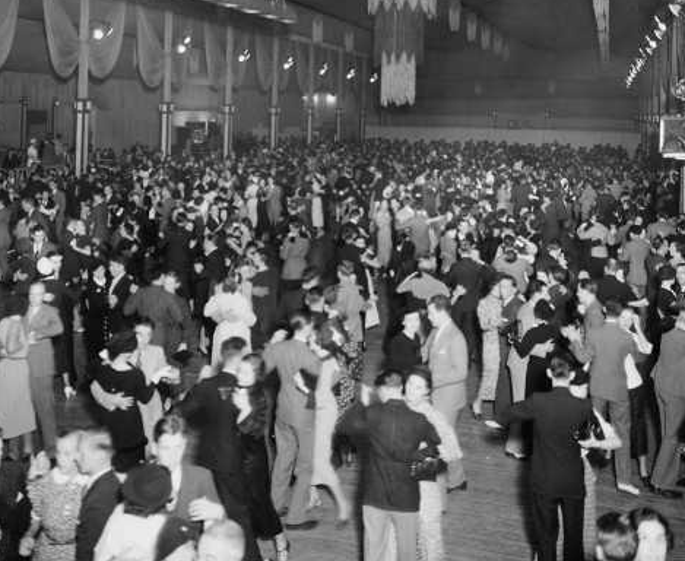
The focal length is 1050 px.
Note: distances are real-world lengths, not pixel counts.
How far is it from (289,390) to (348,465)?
170cm

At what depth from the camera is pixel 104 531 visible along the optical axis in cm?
395

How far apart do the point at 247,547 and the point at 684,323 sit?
3.18 m

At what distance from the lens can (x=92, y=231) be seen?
1356 cm

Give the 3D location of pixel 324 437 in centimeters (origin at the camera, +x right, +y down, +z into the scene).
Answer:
(-11, 96, 647)

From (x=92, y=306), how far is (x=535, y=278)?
3782mm

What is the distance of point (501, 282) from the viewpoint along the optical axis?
8.51 metres

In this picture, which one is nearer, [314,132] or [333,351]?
[333,351]

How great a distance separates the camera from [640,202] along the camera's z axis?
19205mm

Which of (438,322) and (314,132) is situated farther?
(314,132)

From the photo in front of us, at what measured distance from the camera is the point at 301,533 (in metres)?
6.57

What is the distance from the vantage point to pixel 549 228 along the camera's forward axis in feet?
50.0

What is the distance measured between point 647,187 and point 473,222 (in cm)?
1077

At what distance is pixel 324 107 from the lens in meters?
41.6

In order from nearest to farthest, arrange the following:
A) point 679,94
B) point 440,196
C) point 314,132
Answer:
point 679,94 → point 440,196 → point 314,132

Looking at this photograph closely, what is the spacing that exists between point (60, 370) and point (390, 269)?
6793mm

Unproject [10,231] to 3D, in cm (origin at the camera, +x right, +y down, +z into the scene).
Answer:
(-450, -66, 1414)

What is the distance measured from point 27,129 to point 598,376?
21751 millimetres

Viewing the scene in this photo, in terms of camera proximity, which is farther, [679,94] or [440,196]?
[440,196]

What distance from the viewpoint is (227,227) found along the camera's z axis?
11913 millimetres

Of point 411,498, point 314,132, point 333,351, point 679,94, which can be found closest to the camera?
point 411,498

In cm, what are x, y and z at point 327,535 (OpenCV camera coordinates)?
(-9, 159, 656)

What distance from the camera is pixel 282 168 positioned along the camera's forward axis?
2307 centimetres
